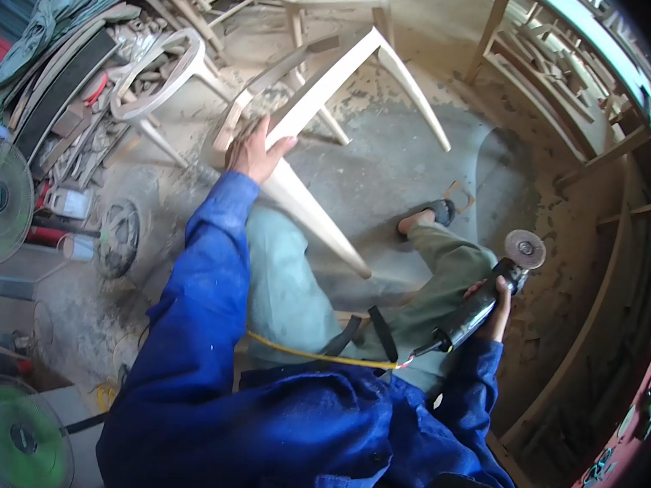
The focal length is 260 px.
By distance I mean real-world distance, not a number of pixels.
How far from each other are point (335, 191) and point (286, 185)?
556mm

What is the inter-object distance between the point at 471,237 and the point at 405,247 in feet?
0.957

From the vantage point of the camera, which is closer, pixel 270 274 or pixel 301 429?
pixel 301 429

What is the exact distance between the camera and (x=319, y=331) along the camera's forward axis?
0.467 m

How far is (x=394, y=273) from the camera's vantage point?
3.103ft

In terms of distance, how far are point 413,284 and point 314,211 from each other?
1.899ft

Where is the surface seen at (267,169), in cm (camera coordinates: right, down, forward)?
(-8.7, -11.6, 38.1)

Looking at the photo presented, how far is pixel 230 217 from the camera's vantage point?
0.343 meters

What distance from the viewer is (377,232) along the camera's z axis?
0.982 meters

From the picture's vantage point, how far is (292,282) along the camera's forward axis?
47.8 centimetres

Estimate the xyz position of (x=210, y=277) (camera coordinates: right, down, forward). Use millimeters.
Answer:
(-157, 45, 327)

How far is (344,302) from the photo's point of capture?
3.216 feet

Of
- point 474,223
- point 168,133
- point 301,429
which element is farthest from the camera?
point 168,133

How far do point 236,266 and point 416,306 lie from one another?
34.7cm

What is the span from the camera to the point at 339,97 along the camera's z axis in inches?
42.73

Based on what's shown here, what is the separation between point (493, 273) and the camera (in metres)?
0.449

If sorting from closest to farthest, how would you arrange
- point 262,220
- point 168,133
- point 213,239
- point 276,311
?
point 213,239, point 276,311, point 262,220, point 168,133

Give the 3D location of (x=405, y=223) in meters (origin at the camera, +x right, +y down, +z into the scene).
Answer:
(0.284, -0.074, 0.888)

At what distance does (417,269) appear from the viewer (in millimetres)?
939

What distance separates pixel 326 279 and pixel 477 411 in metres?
0.736

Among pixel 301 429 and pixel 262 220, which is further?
pixel 262 220

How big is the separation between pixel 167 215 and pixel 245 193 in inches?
38.92
